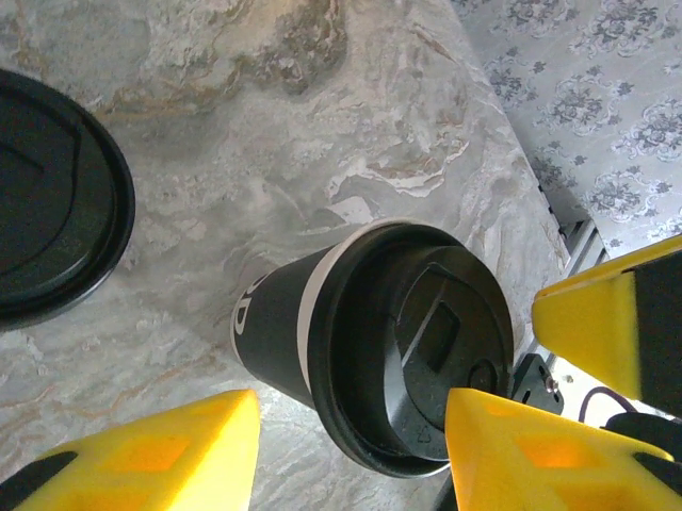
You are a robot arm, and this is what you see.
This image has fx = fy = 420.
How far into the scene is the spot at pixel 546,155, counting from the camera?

about 19.8 in

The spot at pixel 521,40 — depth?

about 17.5 in

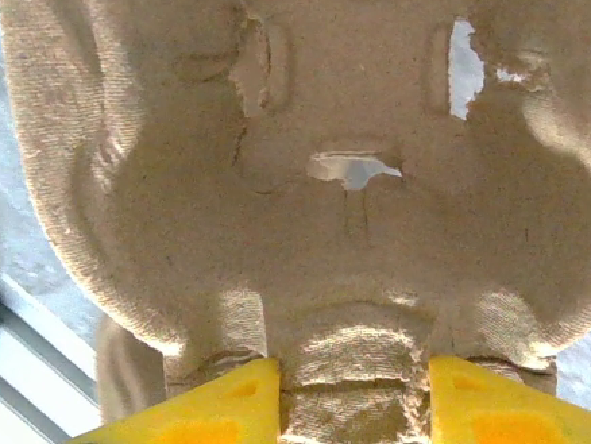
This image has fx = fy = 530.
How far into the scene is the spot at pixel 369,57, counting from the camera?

about 4.4 in

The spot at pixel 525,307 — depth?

about 3.5 in

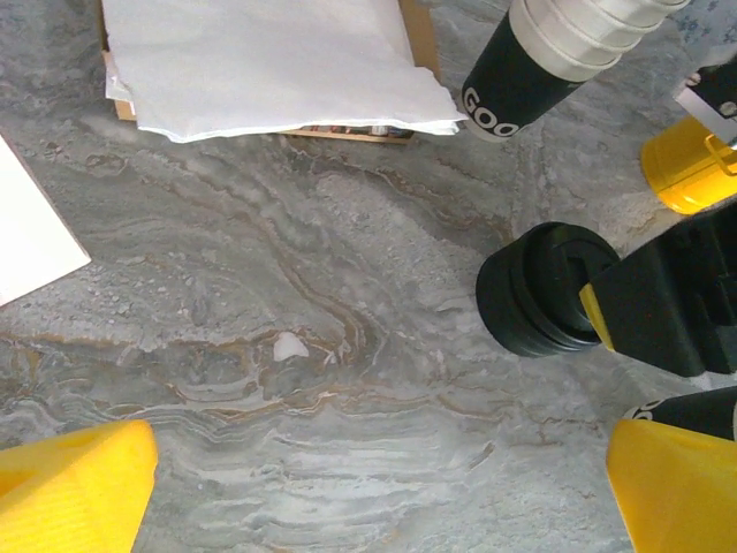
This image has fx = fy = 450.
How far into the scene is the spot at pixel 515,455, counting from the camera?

about 12.3 in

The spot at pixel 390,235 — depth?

about 13.1 in

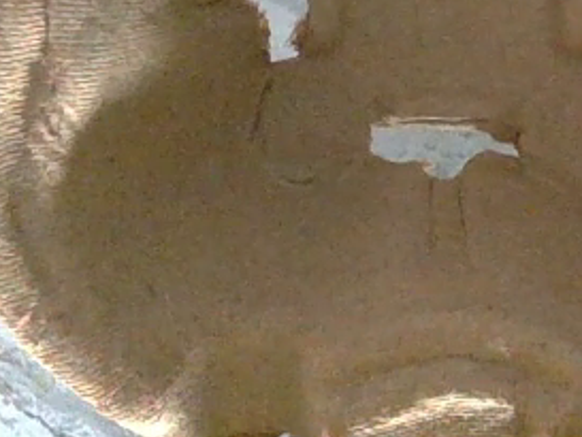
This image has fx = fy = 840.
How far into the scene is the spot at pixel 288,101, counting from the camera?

about 4.6 in

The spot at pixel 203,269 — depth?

about 3.9 in

